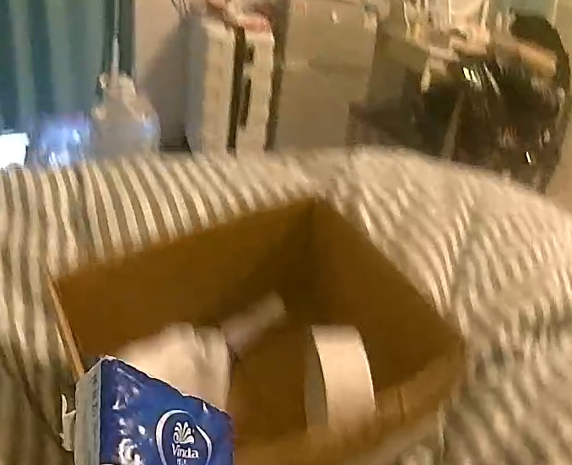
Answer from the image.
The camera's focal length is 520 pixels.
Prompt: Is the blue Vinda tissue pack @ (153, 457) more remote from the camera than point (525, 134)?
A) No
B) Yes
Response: A) No

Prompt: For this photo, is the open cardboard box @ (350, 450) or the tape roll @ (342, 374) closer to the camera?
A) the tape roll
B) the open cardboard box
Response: B) the open cardboard box

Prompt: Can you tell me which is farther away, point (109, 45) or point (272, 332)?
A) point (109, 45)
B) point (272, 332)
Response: A) point (109, 45)

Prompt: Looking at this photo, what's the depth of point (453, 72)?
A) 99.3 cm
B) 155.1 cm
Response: B) 155.1 cm

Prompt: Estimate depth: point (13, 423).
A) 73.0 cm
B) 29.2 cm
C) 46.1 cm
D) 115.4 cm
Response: B) 29.2 cm

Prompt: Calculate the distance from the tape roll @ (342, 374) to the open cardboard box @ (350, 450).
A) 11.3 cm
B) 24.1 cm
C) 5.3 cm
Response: C) 5.3 cm

